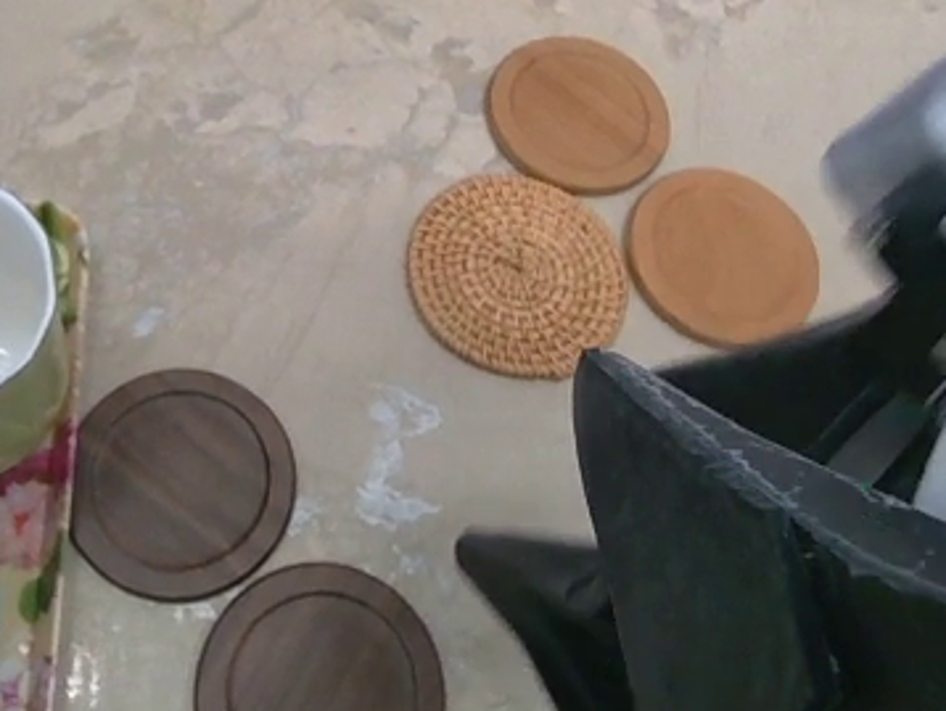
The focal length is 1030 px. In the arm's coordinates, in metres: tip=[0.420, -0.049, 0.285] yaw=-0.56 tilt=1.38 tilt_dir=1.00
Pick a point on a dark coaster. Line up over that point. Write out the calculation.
Dark coaster: at (321, 696)
Where the gripper would land: (243, 643)
Error right in the picture ≈ 0.029 m
Error up in the picture ≈ -0.017 m
Picture right, in the arm's axes = (cos(yaw), sin(yaw)) = (cos(-0.56), sin(-0.56)) = (0.847, -0.531)
Picture up, in the arm's axes = (-sin(yaw), cos(yaw)) = (0.531, 0.847)
Move = error right × picture right + error up × picture up = 0.029 × (0.847, -0.531) + (-0.017) × (0.531, 0.847) = (0.016, -0.030) m
Target = tip + move = (0.420, -0.049) + (0.016, -0.030) = (0.436, -0.079) m
Distance to move = √(0.016² + (-0.030)²) = 0.034 m
Lined up already (within 0.02 m)? 0.034 ≥ 0.02, so no
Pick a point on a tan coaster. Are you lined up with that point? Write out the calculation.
Tan coaster: at (513, 268)
Where the gripper would land: (243, 643)
Error right in the picture ≈ 0.115 m
Error up in the picture ≈ 0.156 m
Picture right, in the arm's axes = (cos(yaw), sin(yaw)) = (cos(-0.56), sin(-0.56)) = (0.847, -0.531)
Picture up, in the arm's axes = (-sin(yaw), cos(yaw)) = (0.531, 0.847)
Move = error right × picture right + error up × picture up = 0.115 × (0.847, -0.531) + 0.156 × (0.531, 0.847) = (0.180, 0.071) m
Target = tip + move = (0.420, -0.049) + (0.180, 0.071) = (0.600, 0.022) m
Distance to move = √(0.180² + 0.071²) = 0.193 m
Lined up (within 0.02 m)? 0.193 ≥ 0.02, so no
